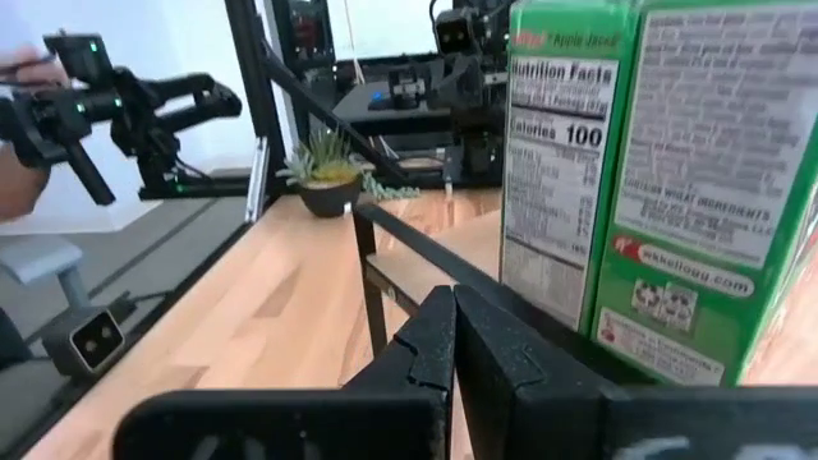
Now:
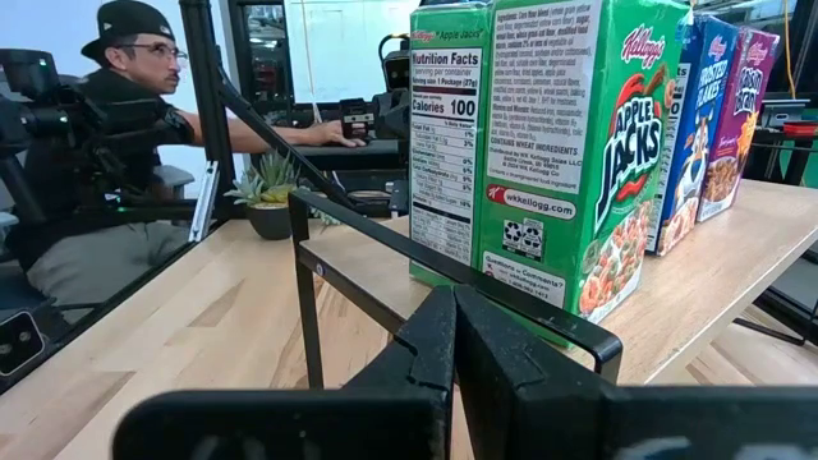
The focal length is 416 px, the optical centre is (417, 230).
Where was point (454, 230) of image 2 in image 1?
[561, 276]
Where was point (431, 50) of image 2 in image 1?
[540, 58]
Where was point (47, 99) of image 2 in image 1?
[102, 82]
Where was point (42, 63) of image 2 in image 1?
[93, 46]
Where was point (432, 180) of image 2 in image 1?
[534, 216]
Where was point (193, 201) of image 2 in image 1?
[245, 178]
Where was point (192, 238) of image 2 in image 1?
[248, 218]
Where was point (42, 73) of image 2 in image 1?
[94, 57]
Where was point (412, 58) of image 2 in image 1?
[510, 64]
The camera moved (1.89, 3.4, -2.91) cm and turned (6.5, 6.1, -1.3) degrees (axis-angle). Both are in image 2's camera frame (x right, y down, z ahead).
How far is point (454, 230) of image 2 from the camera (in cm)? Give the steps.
Same point in image 1: (561, 276)
Lens distortion: small
With the camera's turn undone = (561, 276) rotated by (-6.5, -6.1, 1.3) degrees = (514, 325)
Disparity in y = 325 - 230 = 95 px
Pixels from centre = 325 - 230 = 95 px
Depth = (focal length × move down - pixels from centre × move ahead) / disparity = (416 × 3.4 - 95 × (-2.91)) / 95 = (1414.4 - (-276.45)) / 95 = 1690.85 / 95 = 17.8 cm
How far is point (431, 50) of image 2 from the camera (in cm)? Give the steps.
Same point in image 1: (540, 58)
Lens distortion: small
With the camera's turn undone = (540, 58) rotated by (-6.5, -6.1, 1.3) degrees = (492, 117)
Disparity in y = 117 - 50 = 67 px
Pixels from centre = 117 - 230 = -113 px
Depth = (focal length × move down - pixels from centre × move ahead) / disparity = (416 × 3.4 - (-113) × (-2.91)) / 67 = (1414.4 - 328.83) / 67 = 1085.57 / 67 = 16.2 cm
